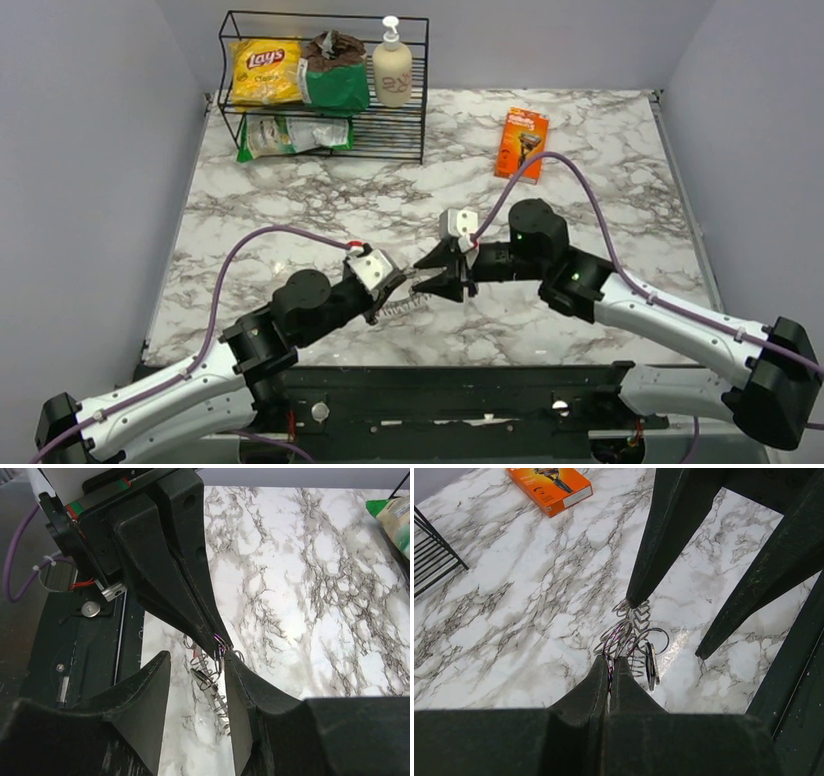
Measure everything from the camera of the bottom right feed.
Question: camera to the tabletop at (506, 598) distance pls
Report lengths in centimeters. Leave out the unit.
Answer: 41

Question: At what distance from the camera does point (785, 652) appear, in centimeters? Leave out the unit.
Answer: 33

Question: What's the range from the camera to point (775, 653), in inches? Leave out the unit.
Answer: 13

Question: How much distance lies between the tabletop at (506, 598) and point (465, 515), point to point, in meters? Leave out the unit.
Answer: 0.24

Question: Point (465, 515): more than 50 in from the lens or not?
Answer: no

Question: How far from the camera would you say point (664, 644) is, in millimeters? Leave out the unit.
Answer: 352

